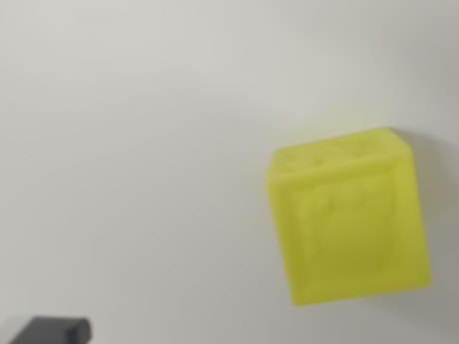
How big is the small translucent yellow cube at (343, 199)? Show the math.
Actual size ≈ 7.0 cm
Endpoints: (334, 137), (359, 295)
Apparent size = √((359 - 334)² + (295 - 137)²) = 160 px
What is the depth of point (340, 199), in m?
0.190
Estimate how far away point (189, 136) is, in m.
0.232
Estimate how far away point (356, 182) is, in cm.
18.8
